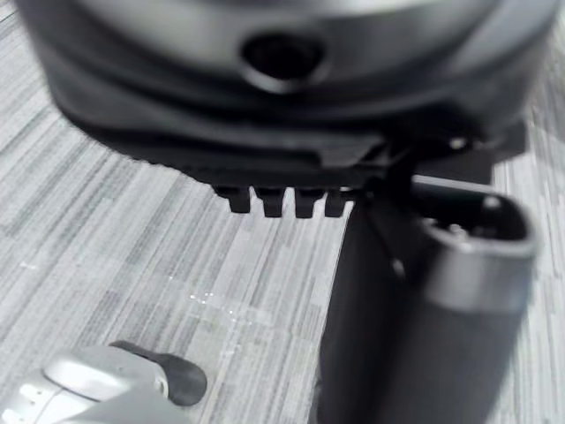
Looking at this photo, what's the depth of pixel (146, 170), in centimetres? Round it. 65 cm
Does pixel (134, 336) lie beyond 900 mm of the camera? No
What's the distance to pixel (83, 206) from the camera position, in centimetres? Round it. 58 cm
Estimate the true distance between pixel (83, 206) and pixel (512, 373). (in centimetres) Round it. 124 cm
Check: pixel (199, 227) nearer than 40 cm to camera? No
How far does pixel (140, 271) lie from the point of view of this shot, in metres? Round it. 0.57 m
